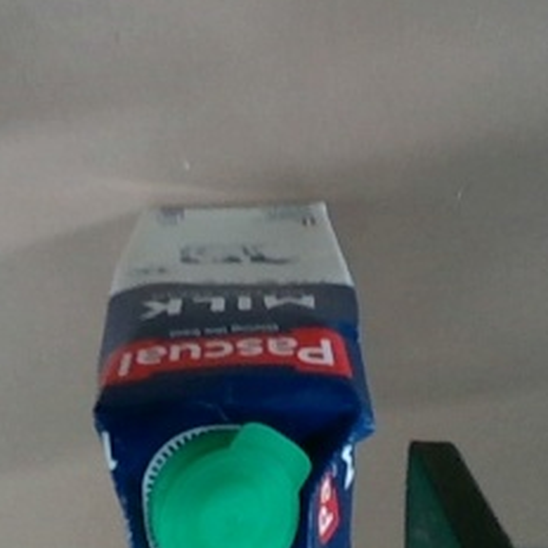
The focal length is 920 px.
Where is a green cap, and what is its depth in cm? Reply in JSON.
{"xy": [225, 494], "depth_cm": 17.4}
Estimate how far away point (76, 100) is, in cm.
36.7
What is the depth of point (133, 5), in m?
0.360
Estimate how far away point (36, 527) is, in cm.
39.5
